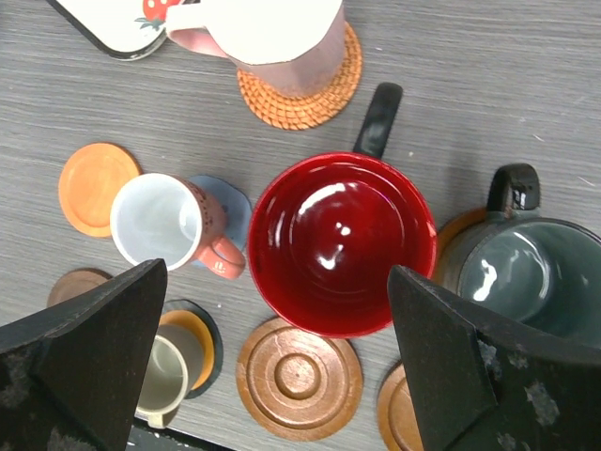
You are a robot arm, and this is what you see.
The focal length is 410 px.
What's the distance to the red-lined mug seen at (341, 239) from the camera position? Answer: 32.4 centimeters
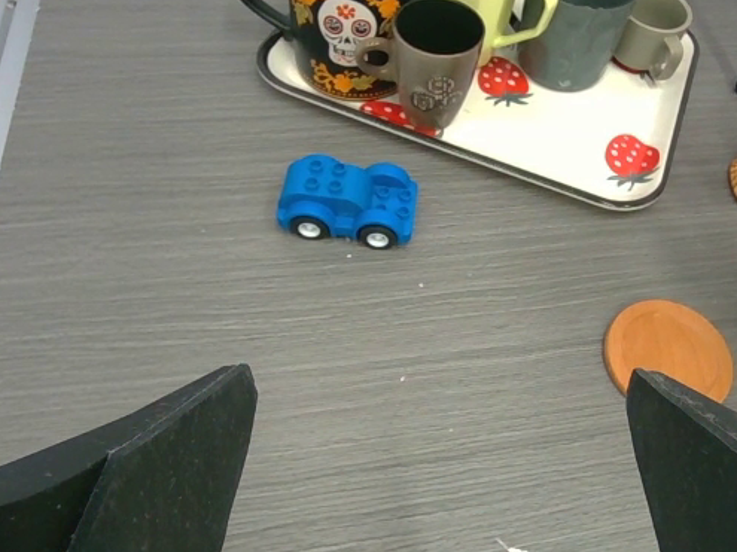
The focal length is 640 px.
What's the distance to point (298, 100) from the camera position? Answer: 55.0 centimeters
